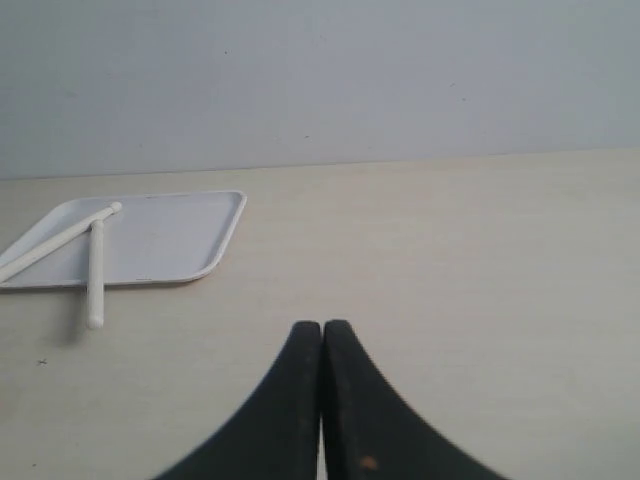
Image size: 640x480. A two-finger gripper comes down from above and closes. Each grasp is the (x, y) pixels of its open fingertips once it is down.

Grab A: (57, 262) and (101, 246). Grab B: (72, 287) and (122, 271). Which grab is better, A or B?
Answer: B

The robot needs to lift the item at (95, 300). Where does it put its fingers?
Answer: [[79, 283], [114, 273]]

